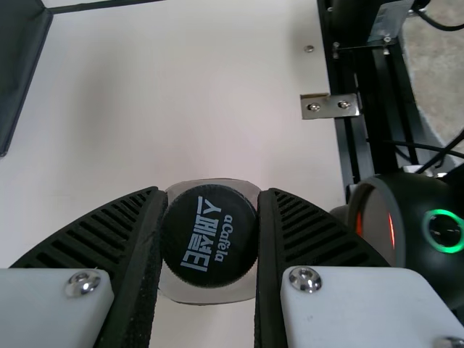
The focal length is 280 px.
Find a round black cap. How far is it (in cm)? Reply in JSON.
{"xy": [210, 222], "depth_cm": 10.7}
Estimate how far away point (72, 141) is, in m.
0.40
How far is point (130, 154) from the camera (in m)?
0.38
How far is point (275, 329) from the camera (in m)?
0.06
